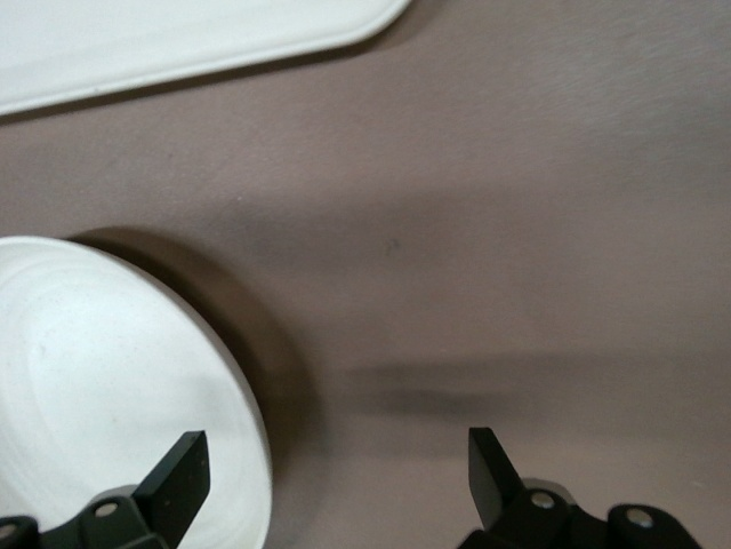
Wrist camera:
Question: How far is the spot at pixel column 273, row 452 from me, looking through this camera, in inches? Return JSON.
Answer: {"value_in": 8.1}

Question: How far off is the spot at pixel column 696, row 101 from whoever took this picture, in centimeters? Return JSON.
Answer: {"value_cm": 12.6}

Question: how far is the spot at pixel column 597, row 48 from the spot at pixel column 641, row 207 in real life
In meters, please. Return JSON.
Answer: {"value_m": 0.050}

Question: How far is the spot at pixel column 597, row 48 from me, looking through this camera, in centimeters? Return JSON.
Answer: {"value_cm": 12.9}

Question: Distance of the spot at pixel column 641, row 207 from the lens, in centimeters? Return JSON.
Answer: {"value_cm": 13.8}

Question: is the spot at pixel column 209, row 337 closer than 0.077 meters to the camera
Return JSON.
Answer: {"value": false}

